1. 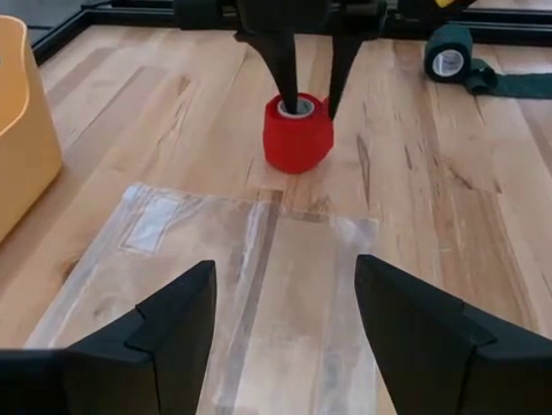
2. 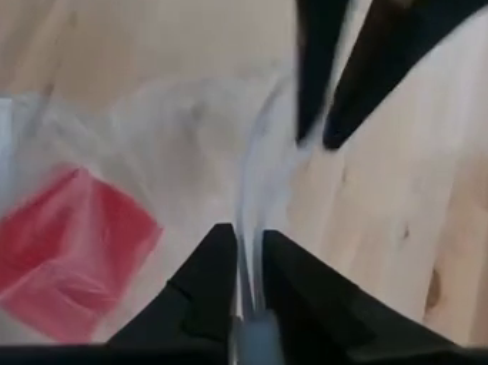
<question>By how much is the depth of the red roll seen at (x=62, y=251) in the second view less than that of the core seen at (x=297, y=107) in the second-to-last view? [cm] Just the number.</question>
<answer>12.1</answer>
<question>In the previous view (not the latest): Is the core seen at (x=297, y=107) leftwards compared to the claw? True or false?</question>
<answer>false</answer>
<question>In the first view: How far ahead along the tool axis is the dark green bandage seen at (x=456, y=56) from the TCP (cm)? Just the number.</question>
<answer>34.8</answer>
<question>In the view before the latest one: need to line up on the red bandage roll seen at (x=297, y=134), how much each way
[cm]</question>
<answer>right: 2.7, then up: 1.0</answer>
